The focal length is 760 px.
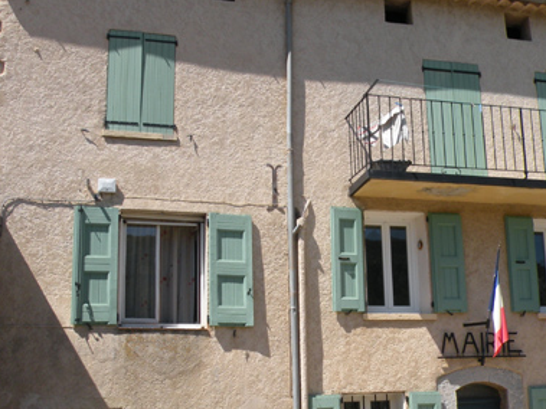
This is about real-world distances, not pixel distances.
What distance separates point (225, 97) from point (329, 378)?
3.81 m

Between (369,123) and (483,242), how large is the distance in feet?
7.44

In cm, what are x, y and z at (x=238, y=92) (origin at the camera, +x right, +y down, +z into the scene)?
(-43, -143, 1007)

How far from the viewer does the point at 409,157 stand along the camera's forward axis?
10.3 metres

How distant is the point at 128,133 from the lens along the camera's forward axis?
31.5 feet

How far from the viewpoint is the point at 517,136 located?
10752 mm

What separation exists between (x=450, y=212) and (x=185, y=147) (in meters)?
3.61

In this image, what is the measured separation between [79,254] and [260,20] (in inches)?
153

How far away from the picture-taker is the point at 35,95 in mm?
9527

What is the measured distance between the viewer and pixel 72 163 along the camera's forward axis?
9.38m

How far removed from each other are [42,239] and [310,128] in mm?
3602

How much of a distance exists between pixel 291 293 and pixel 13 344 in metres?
3.19

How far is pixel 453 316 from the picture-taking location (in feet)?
32.3

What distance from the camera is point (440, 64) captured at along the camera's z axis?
35.6 ft

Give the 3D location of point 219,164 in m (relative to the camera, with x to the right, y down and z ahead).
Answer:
(-0.66, -0.49, 9.74)

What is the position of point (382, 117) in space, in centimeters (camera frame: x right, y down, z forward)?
(148, -117, 1028)

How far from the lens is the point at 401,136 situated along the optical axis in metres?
10.1

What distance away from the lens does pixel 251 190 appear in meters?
9.72
